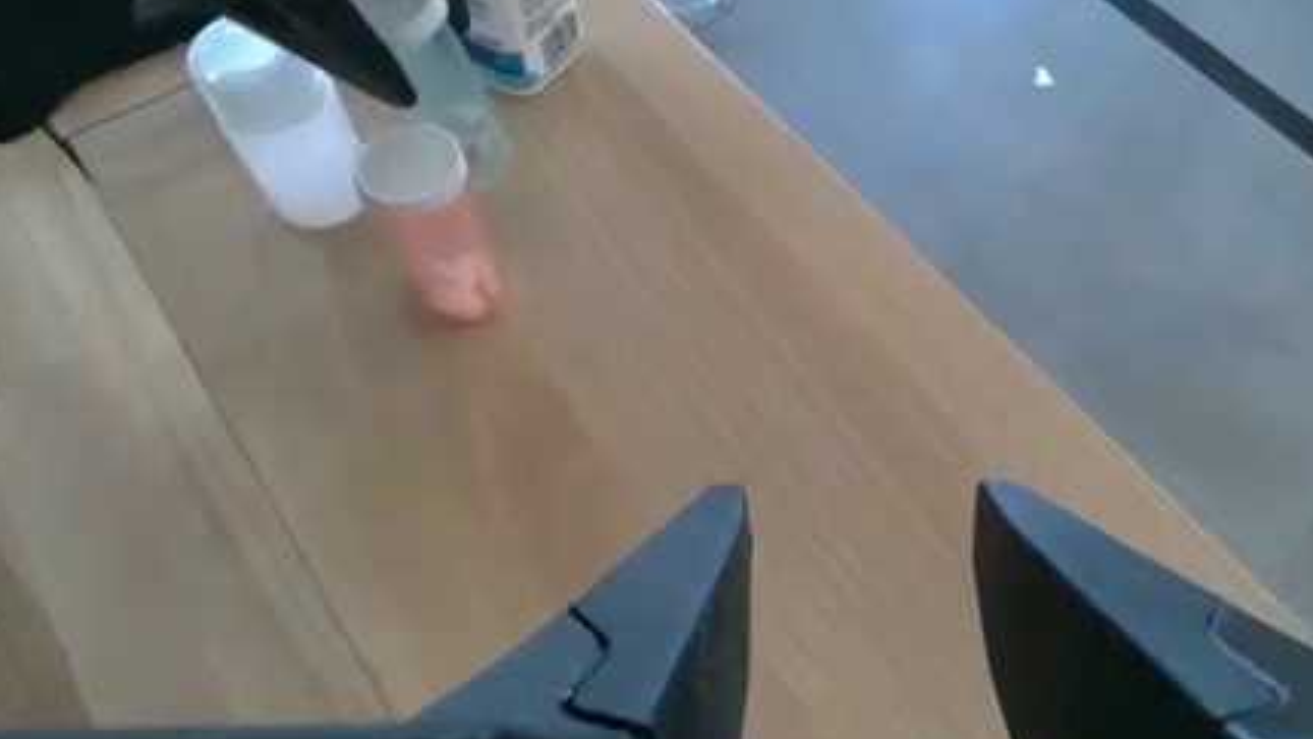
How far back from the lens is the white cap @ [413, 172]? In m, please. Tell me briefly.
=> In this image, the depth of the white cap @ [413, 172] is roughly 0.248 m.
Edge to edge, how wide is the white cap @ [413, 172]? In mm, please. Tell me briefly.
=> To grasp the white cap @ [413, 172], the gripper must open about 26 mm.
